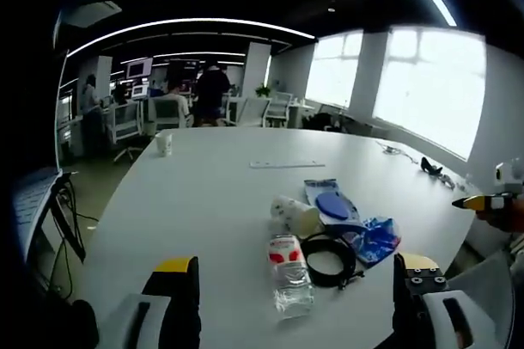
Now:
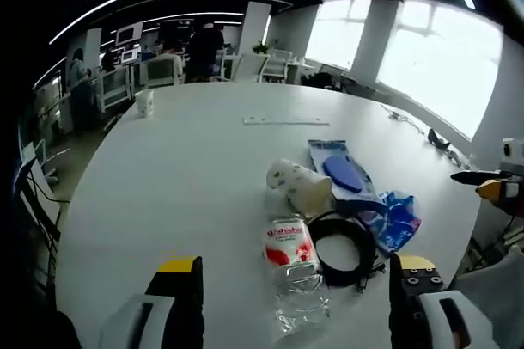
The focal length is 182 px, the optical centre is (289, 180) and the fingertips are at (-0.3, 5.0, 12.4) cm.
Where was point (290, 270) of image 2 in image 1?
[285, 269]
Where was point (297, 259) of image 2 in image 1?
[290, 259]
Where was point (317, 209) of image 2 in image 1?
[308, 232]
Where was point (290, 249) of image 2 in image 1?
[285, 253]
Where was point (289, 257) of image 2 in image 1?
[284, 258]
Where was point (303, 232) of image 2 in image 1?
[295, 243]
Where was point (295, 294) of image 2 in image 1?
[290, 288]
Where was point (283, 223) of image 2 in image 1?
[281, 237]
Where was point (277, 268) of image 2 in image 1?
[276, 265]
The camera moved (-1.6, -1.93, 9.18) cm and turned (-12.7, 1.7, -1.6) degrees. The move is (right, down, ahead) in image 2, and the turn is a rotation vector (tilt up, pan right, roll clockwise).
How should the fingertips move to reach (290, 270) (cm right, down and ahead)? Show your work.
Match in image 1: (285, 269)
Lens distortion: small
With the camera's turn undone = (285, 269) rotated by (12.7, -1.7, 1.6) degrees = (278, 223)
Shift in y = 223 - 270 = -47 px
Pixels from centre = 223 - 180 = 43 px
Depth = (focal length * move down - pixels from centre * move ahead) / shift = (182 * (-1.93) - 43 * 9.18) / (-47) = (-351.26 - 394.74) / (-47) = -746 / (-47) = 15.9 cm
Right of the camera: about 0.1 cm
Down from the camera: about 8.6 cm
From the fingertips = (right, down, depth) - fingertips = (0.1, 8.6, 15.9) - (-0.3, 5.0, 12.4) = (0.4, 3.6, 3.5) cm
Between the fingers? no
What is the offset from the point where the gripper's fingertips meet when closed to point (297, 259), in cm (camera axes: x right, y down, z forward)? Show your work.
Match in image 1: (290, 259)
Lens distortion: small
With the camera's turn undone = (290, 259) rotated by (12.7, -1.7, 1.6) degrees = (283, 215)
Shift in y = 215 - 259 = -44 px
Pixels from centre = 215 - 180 = 35 px
Depth = (focal length * move down - pixels from centre * move ahead) / shift = (182 * (-1.93) - 35 * 9.18) / (-44) = (-351.26 - 321.3) / (-44) = -672.56 / (-44) = 15.3 cm
Right of the camera: about 0.7 cm
Down from the camera: about 7.1 cm
From the fingertips = (right, down, depth) - fingertips = (0.7, 7.1, 15.3) - (-0.3, 5.0, 12.4) = (1.0, 2.1, 2.9) cm
Between the fingers? no
